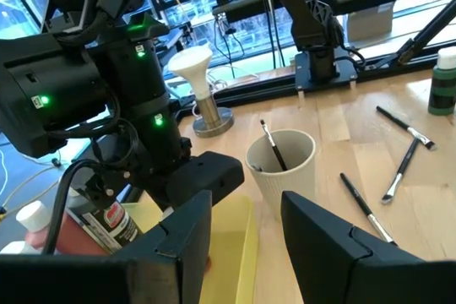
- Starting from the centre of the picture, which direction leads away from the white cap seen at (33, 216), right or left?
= right
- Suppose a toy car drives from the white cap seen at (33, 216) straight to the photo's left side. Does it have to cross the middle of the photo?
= no
